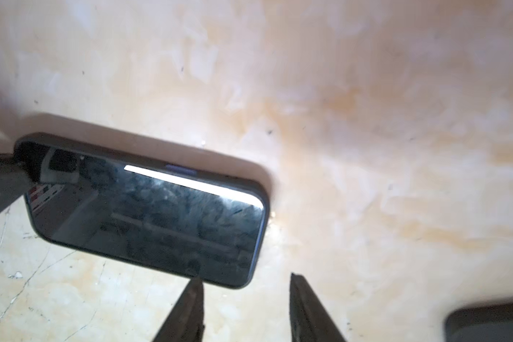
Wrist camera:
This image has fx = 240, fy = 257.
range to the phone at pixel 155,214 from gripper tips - 8.1 cm.
